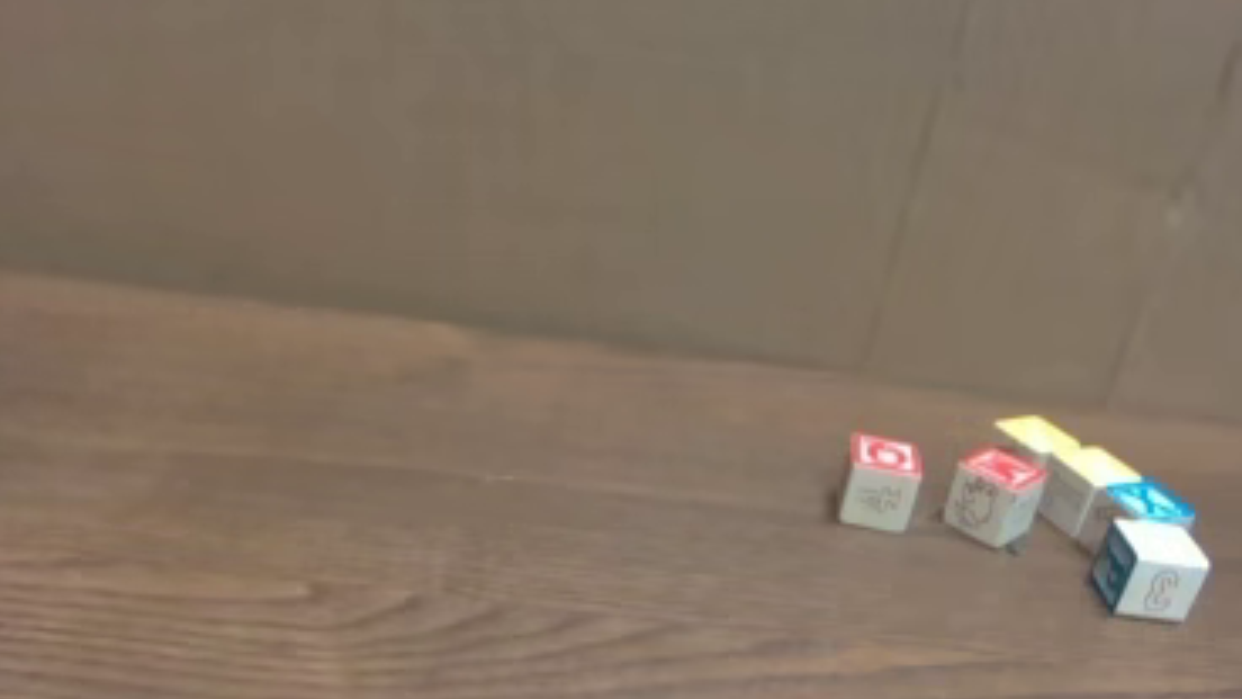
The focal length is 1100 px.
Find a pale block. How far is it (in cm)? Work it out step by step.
Pixel: (1149, 565)
Edges: (1144, 619), (1156, 522)
Size in pixels = √((1156 − 1144)² + (619 − 522)²) = 98 px
Actual size ≈ 4.0 cm
Depth = focal length × actual size ÷ size in pixels = 1100 × 4.0 ÷ 98 = 44.9 cm
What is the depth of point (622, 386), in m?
0.574
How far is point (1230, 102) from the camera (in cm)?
55.7
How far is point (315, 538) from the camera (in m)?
0.418
